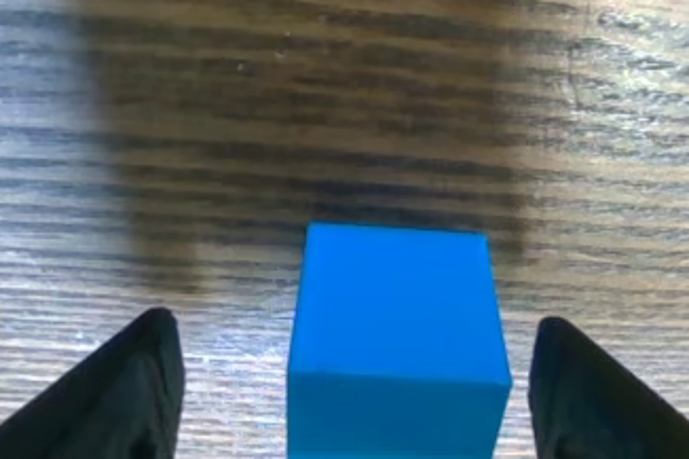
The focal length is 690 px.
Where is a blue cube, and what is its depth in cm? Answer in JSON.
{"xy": [396, 369], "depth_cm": 7.8}
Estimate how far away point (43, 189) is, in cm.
9.8
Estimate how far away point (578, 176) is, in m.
0.095
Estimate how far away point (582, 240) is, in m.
0.100
